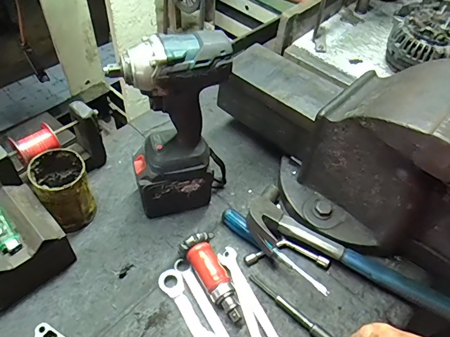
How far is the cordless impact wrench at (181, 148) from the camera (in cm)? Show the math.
Opposite edges: (167, 33), (167, 215)
Physical span parallel to the image plane ≈ 25.8 cm
Apparent span = 215 − 33 = 182 px
Focal length ≈ 380 px
Distance = focal length × physical span / apparent span = 380 × 25.8 / 182 = 53.9 cm
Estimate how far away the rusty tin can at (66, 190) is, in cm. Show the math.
Opposite edges: (45, 150), (84, 227)
Physical span parallel to the image plane ≈ 12.9 cm
Apparent span = √((84 − 45)² + (227 − 150)²) = 86 px
Distance = focal length × physical span / apparent span = 380 × 12.9 / 86 = 57.0 cm
